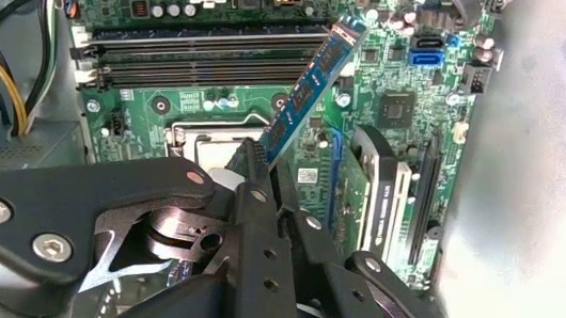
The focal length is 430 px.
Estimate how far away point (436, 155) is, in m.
0.263
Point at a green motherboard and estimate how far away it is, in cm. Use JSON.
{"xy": [157, 102], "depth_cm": 26.7}
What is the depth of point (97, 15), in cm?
24.2
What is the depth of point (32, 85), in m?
0.273
